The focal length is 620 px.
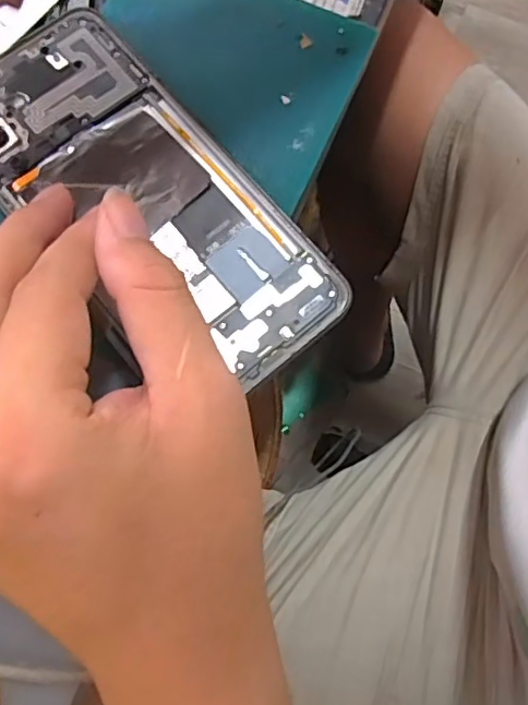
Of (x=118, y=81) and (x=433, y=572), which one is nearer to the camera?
(x=118, y=81)

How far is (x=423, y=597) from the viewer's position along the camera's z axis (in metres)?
0.420

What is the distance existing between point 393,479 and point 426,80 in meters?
0.340

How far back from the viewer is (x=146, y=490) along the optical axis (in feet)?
0.511

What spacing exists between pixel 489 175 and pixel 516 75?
2.634 ft

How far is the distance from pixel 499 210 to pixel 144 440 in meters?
0.425

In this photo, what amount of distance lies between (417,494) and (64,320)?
34.2 centimetres

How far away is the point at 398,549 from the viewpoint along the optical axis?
43.2cm

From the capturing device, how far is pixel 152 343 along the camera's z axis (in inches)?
6.81

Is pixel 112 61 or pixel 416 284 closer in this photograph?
pixel 112 61

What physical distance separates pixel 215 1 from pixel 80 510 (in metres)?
0.210

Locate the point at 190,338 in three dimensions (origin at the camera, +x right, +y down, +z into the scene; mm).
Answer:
(-21, -4, 174)

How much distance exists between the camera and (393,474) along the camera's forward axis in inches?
17.87

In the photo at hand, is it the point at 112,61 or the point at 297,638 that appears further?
the point at 297,638

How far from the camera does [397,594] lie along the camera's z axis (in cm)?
42.0

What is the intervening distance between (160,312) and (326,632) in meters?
0.309

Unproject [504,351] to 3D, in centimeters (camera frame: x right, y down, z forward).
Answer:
(18.3, -0.1, 48.2)

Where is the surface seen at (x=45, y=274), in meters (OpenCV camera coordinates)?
(-0.061, -0.022, 0.172)

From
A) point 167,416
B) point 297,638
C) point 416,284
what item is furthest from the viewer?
point 416,284

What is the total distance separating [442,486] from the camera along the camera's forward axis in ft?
1.471

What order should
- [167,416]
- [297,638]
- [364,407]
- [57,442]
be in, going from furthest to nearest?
[364,407] → [297,638] → [167,416] → [57,442]

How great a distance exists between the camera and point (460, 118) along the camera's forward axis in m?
0.502

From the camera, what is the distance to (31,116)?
230 millimetres
